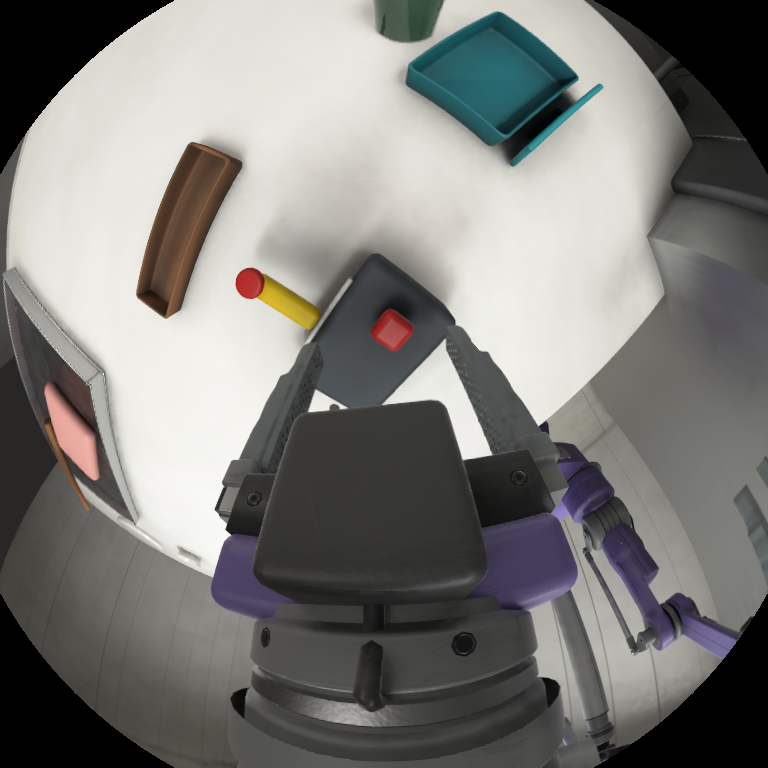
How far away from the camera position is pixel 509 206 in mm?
184

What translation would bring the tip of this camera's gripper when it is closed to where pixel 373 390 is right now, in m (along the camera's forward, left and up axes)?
(0.071, 0.009, -0.031)

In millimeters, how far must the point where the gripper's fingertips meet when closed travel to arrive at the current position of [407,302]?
48

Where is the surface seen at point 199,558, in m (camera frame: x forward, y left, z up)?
(0.848, 0.887, -0.839)

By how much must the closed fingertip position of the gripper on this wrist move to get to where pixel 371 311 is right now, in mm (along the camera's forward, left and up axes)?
(29, 9, 30)

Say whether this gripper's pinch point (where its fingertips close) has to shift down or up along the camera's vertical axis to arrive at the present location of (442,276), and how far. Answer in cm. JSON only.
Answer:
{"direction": "up", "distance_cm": 7.5}

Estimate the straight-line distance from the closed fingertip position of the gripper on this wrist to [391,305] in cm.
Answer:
4.4

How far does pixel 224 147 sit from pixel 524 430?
316 mm

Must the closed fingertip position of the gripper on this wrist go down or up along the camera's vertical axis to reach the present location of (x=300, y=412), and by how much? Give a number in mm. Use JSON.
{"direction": "down", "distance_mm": 38}

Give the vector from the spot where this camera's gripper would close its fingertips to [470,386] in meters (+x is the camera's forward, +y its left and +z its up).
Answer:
(-0.047, -0.041, -0.026)

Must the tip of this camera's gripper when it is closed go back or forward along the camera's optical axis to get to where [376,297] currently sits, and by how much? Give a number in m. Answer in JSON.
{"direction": "forward", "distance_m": 0.023}

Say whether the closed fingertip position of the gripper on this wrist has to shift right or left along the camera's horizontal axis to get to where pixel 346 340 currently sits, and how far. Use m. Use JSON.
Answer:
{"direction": "left", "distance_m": 0.030}

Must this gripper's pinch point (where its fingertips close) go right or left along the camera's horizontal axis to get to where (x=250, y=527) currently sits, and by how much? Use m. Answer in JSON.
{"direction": "left", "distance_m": 0.032}

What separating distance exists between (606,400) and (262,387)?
5.929ft

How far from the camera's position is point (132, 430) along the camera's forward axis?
1.168ft

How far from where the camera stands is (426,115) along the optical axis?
139 millimetres

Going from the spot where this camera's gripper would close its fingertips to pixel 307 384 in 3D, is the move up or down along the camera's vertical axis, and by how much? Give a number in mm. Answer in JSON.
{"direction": "down", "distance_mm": 25}

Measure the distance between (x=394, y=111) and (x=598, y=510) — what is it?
0.832m

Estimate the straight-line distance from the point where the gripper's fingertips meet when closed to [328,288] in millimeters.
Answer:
106

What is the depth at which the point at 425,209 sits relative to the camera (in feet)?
0.630
